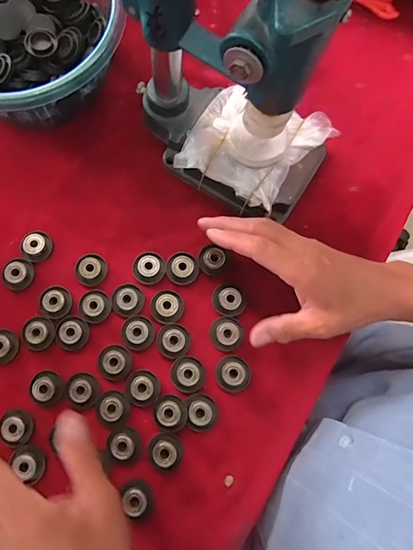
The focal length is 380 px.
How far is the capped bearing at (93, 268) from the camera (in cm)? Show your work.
Endpoints: (74, 270), (108, 270)
Real size ≈ 3.4 cm
Apparent size = 108 - 74 = 34 px
Distance from the camera = focal length · real size / apparent size = 380 · 3.4 / 34 = 38.0 cm
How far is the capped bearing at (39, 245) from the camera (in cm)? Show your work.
Endpoints: (20, 247), (53, 247)
Real size ≈ 3.5 cm
Apparent size = 53 - 20 = 33 px
Distance from the camera = focal length · real size / apparent size = 380 · 3.5 / 33 = 40.3 cm
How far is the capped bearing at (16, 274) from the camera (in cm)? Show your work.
Endpoints: (1, 275), (34, 275)
Real size ≈ 3.3 cm
Apparent size = 34 - 1 = 33 px
Distance from the camera = focal length · real size / apparent size = 380 · 3.3 / 33 = 38.0 cm
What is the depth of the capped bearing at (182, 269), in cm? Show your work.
Endpoints: (166, 269), (199, 269)
Real size ≈ 3.4 cm
Apparent size = 199 - 166 = 33 px
Distance from the camera = focal length · real size / apparent size = 380 · 3.4 / 33 = 39.2 cm
